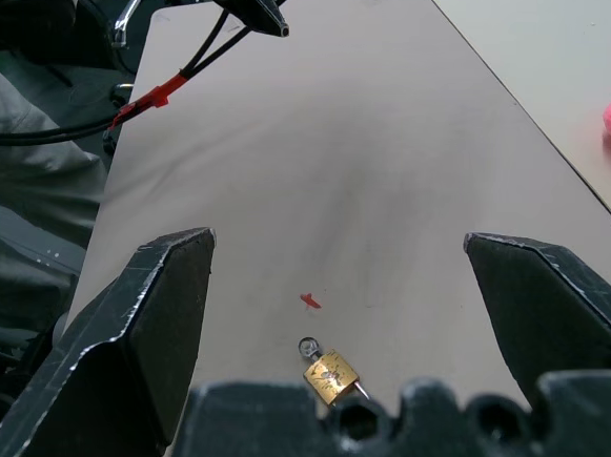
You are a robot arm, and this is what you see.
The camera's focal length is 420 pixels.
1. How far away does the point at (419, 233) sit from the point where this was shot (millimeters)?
289
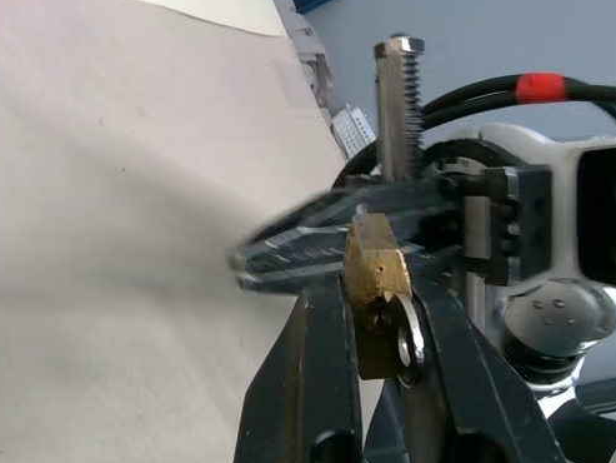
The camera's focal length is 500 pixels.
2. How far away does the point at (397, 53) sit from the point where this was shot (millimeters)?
159
